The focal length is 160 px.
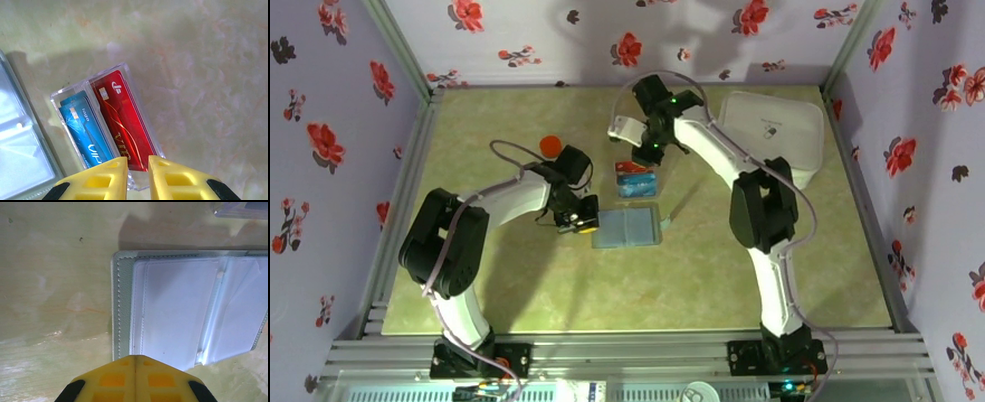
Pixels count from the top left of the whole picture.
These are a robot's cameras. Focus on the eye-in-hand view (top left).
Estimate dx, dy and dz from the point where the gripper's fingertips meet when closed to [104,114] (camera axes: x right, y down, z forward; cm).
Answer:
(-2.9, -2.4, 5.3)

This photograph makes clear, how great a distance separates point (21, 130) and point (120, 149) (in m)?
0.106

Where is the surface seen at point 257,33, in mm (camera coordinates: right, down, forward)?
(155, -84, 204)

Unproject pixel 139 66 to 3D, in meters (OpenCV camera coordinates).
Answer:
(0.004, -0.039, 0.186)

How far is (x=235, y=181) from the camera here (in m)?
0.216

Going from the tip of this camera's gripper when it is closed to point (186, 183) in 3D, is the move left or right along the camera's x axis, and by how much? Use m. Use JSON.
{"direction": "right", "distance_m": 0.021}

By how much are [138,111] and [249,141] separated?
17.8 centimetres

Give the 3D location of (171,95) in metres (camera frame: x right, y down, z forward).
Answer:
(0.043, -0.006, 0.194)

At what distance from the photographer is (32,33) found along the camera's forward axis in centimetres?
16.8

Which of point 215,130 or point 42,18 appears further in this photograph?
point 215,130

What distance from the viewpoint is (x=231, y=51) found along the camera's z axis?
0.659ft

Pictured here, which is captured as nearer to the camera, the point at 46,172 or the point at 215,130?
the point at 46,172

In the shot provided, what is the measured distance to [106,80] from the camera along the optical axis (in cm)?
13.1

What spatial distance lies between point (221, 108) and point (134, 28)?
0.477 feet

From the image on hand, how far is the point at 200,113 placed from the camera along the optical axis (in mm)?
201

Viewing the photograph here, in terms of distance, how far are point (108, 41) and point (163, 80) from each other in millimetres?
77

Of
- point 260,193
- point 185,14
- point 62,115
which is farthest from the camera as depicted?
point 260,193

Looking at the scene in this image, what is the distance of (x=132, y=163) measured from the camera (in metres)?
0.150

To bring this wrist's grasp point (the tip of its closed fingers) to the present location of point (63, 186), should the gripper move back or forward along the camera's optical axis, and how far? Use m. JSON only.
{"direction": "back", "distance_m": 0.032}

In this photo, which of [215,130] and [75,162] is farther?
[215,130]

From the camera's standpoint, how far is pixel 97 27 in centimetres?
17.6

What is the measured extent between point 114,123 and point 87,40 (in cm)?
9.8

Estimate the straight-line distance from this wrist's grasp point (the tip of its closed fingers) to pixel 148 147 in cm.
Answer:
4.2

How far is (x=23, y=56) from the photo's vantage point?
168 mm

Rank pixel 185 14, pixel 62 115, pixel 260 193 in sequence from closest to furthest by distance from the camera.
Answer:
pixel 62 115, pixel 185 14, pixel 260 193

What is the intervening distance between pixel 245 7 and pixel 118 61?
17.0cm

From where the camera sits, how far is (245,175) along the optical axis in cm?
21.7
